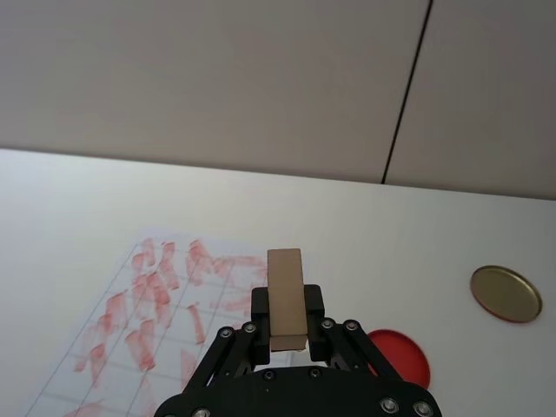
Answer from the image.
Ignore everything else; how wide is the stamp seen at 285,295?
~0.017m
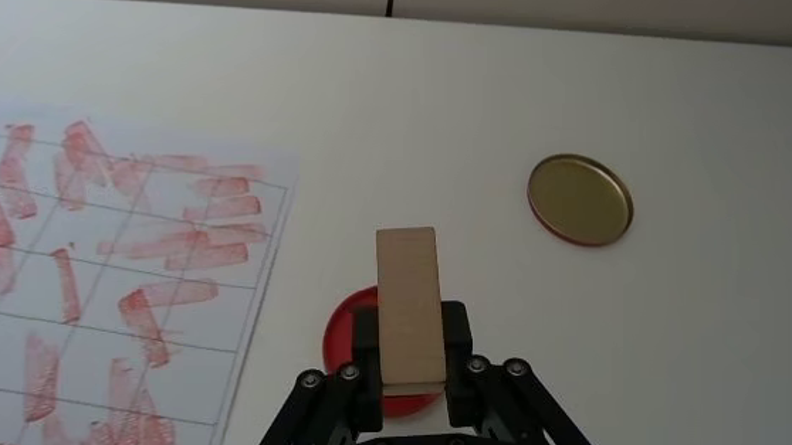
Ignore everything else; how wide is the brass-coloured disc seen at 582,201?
~0.068m
